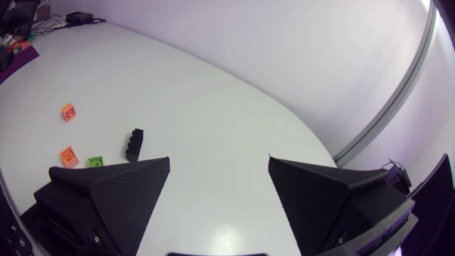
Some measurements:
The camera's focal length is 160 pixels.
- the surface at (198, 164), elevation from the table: 0.0 centimeters.
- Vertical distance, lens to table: 29.3 centimeters.
